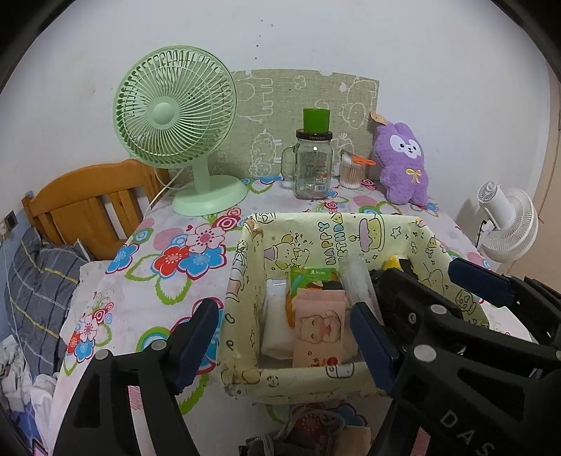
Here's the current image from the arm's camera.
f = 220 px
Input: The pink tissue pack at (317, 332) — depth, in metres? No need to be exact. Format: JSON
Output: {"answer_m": 0.16}
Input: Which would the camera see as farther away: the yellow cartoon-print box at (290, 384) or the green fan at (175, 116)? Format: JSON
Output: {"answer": "green fan"}
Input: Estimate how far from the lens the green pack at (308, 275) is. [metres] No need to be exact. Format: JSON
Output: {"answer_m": 0.22}
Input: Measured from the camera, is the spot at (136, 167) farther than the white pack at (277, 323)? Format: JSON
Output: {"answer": true}
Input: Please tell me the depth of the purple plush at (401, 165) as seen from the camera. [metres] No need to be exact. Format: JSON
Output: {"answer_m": 0.41}
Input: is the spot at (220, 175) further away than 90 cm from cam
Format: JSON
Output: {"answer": false}
